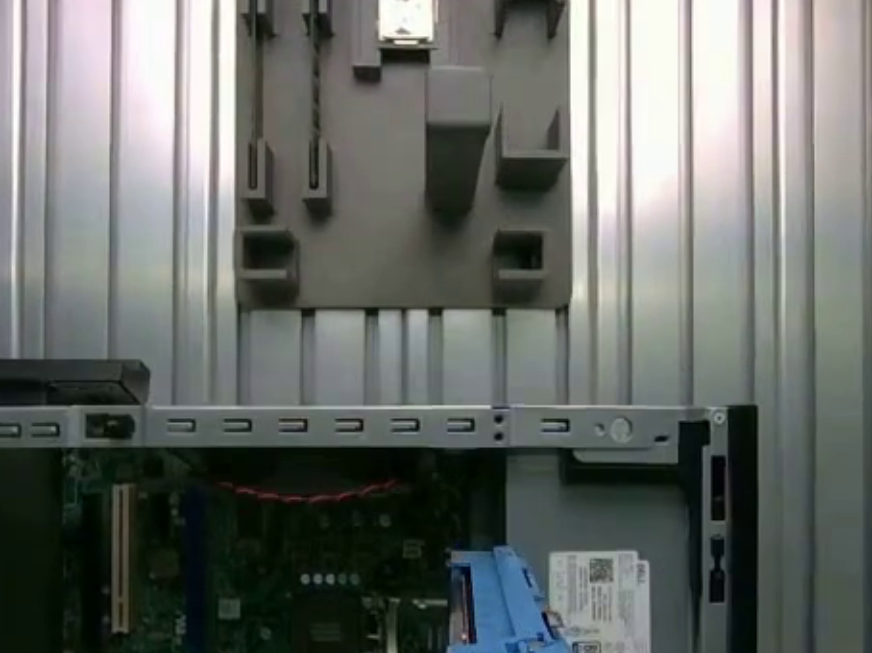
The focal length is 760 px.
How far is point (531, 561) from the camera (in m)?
0.318
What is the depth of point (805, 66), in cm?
48.7
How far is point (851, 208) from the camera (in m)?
0.487
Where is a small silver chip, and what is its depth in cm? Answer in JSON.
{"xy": [406, 8], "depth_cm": 45.6}
